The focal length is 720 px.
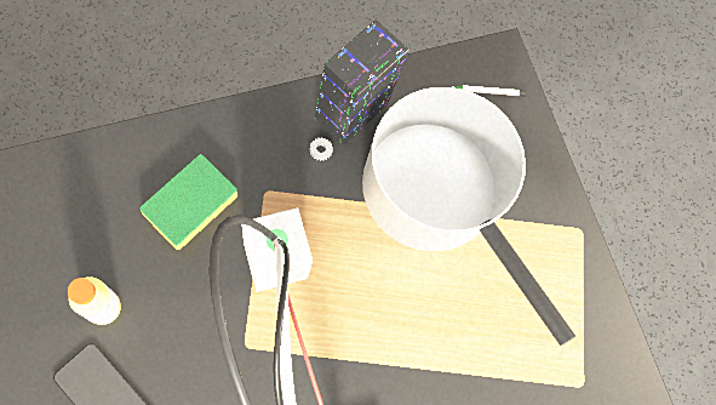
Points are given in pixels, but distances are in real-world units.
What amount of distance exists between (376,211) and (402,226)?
5.8 cm

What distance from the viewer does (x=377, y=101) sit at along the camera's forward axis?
3.301 feet

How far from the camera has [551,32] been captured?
2.100m

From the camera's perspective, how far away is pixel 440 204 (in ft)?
3.417

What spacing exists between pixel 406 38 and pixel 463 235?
3.950 feet

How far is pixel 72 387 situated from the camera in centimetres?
90.0

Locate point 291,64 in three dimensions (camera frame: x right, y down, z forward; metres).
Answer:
(-0.182, -0.377, 1.969)

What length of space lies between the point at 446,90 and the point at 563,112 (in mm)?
1147

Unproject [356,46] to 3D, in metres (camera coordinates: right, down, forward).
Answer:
(-0.002, -0.197, 0.915)

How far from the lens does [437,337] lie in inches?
38.92

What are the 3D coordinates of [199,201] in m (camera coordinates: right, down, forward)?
(-0.216, -0.001, 0.971)

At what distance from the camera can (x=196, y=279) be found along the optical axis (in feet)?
3.181

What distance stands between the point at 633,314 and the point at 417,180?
350mm

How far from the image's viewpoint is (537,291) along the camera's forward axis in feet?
2.905

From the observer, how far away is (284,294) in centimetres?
64.4

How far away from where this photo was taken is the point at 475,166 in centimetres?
106.6
